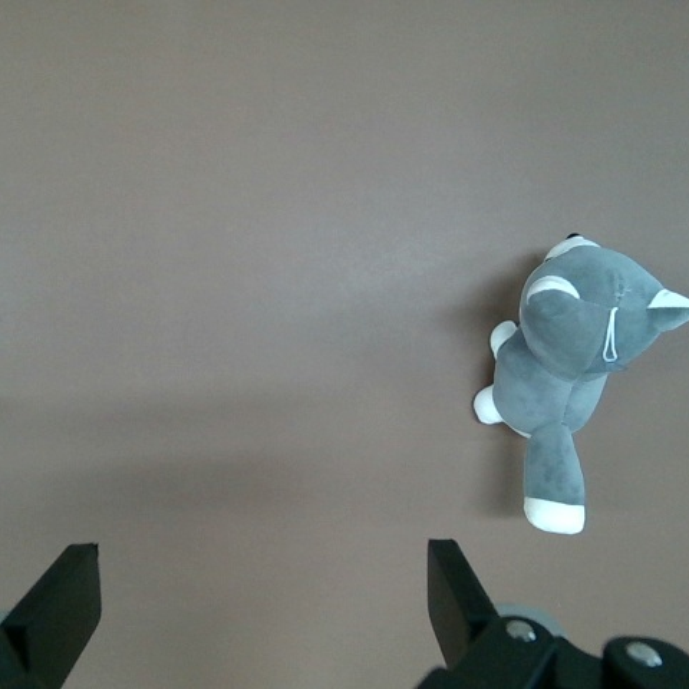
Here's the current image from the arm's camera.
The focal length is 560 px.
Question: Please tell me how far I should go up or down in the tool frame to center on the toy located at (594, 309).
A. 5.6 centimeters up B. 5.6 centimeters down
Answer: A

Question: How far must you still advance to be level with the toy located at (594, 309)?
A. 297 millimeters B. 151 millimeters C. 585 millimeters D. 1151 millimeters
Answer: A

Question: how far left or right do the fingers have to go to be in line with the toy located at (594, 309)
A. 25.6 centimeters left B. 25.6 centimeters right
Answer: B

